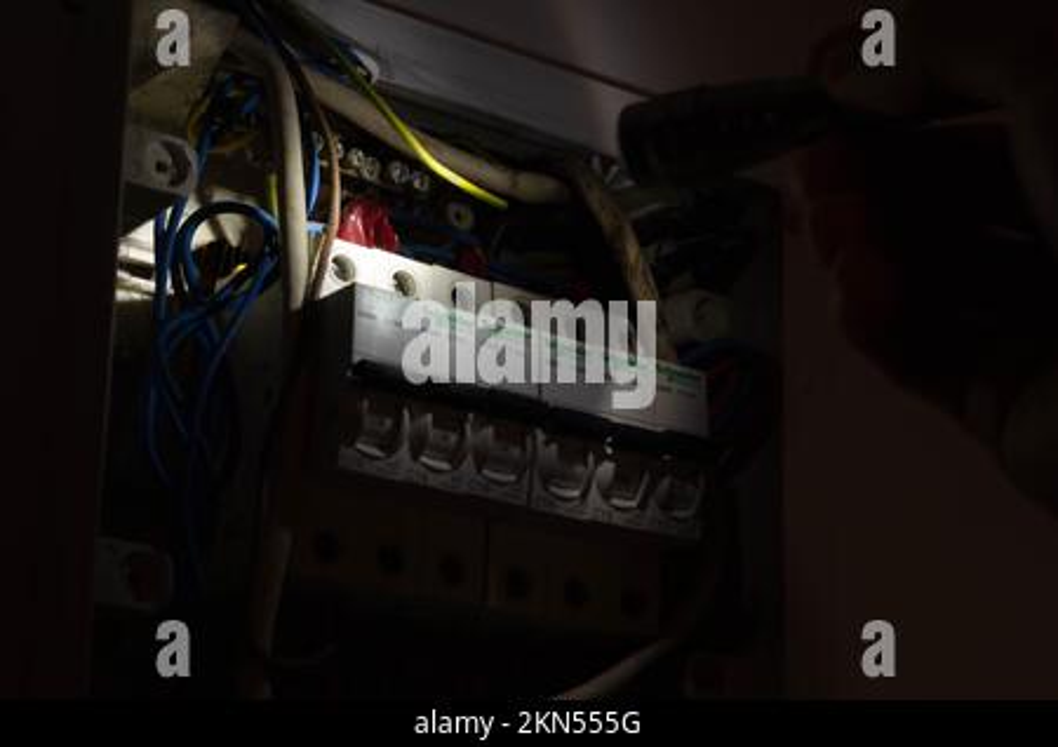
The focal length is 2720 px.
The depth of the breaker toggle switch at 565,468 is 80.6 cm.
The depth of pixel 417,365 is 76.8 cm.
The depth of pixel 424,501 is 78.9 cm.
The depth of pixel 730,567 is 85.0 cm.
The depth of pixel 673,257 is 89.1 cm.
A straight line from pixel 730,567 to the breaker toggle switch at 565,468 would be 7.5 cm long.
